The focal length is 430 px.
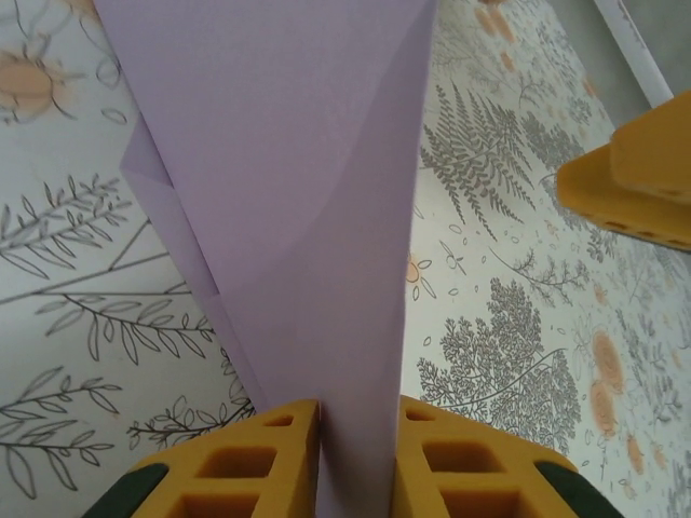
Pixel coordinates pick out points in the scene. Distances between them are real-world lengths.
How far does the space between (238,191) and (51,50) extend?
0.208 ft

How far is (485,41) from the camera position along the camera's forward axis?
0.34 metres

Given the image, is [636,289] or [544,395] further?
[636,289]

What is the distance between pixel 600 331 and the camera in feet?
0.93

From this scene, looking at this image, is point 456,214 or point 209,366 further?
point 456,214

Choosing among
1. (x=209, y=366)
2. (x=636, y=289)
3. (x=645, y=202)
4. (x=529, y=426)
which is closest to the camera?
(x=209, y=366)

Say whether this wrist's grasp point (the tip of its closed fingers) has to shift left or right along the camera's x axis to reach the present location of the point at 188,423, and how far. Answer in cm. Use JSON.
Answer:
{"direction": "left", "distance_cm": 3.8}

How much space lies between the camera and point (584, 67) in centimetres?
56.5

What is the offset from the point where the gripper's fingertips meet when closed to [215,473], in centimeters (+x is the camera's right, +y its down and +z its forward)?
(-2.3, 0.1, -2.3)

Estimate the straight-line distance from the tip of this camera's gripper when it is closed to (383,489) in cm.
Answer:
1.8

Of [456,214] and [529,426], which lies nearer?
[529,426]

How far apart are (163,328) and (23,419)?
32mm

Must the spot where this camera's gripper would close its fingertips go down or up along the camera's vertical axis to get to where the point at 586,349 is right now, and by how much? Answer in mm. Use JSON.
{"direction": "down", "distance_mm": 20}

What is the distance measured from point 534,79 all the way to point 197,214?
0.38 m

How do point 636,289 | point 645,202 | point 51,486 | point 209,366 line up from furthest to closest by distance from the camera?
point 636,289, point 645,202, point 209,366, point 51,486

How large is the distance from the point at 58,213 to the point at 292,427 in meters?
0.07

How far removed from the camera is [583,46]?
2.021 feet

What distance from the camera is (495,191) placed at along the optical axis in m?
0.25

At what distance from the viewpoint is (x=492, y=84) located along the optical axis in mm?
316

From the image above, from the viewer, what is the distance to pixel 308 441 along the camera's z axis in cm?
7.6

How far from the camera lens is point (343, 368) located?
0.09 meters

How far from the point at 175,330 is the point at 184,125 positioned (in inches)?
2.13

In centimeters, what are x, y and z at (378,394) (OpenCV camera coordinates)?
(0.7, 2.5, 7.8)

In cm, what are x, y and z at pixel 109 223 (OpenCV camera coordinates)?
(-5.7, -0.9, 10.5)

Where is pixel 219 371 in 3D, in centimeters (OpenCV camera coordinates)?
(-3.1, 2.9, 11.0)

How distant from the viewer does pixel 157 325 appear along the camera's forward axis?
0.10 meters

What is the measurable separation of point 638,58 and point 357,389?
74.4 centimetres
